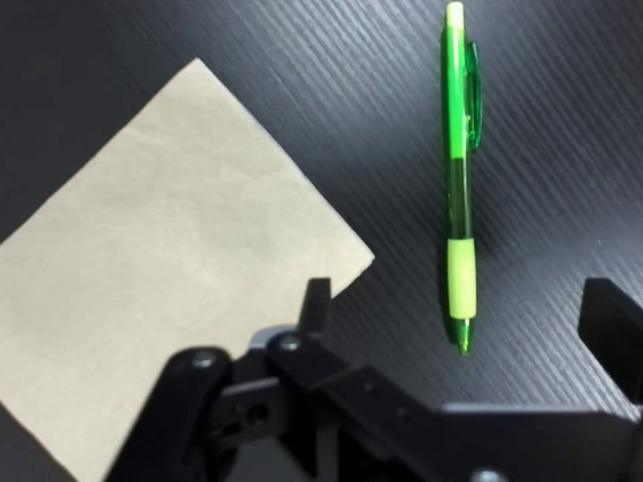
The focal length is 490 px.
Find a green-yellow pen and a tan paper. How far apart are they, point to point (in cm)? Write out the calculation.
Green-yellow pen: pixel (461, 280), depth ≈ 19.2 cm
Tan paper: pixel (151, 221), depth ≈ 20.0 cm
Gap in the image plane ≈ 12.7 cm
Depth gap = 20.0 − 19.2 = 0.8 cm
Total distance = √(gap in the image plane² + depth gap²) = √(12.7² + 0.8²) = 12.7 cm
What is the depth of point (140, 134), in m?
0.19
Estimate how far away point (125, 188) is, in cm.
19.8
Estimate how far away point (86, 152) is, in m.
0.20
